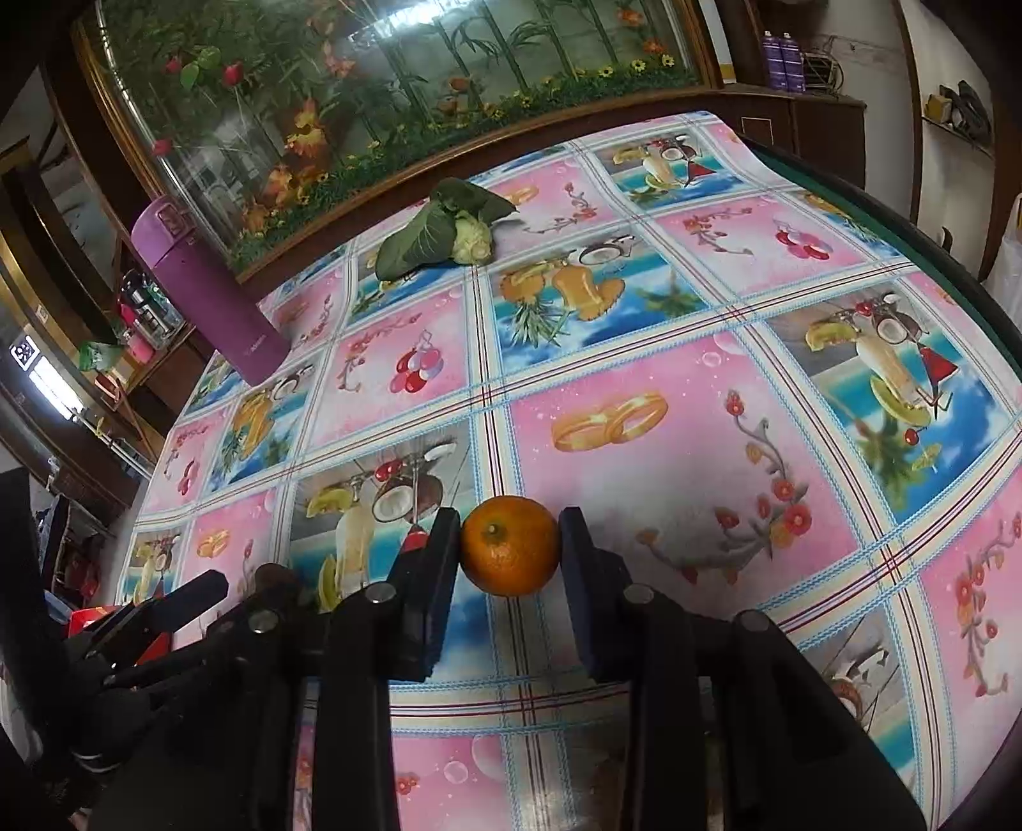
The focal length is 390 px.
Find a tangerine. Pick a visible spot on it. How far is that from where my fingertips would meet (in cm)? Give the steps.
Where the fingertips would meet: pixel (509, 530), depth ≈ 12.9 cm
Tangerine: pixel (509, 545), depth ≈ 10.3 cm
Forward = object depth - fingertip depth = 10.3 - 12.9 = -2.6 cm
Right of the fingertips ≈ 0.0 cm
Down from the fingertips ≈ -0.3 cm
Distance = √(forward² + right² + down²) = √((-2.6)² + 0.0² + (-0.3)²) = 2.6 cm
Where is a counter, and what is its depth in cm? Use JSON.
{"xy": [639, 358], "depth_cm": 19.0}
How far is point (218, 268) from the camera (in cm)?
28.3
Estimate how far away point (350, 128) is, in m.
0.876
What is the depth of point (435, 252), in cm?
32.1
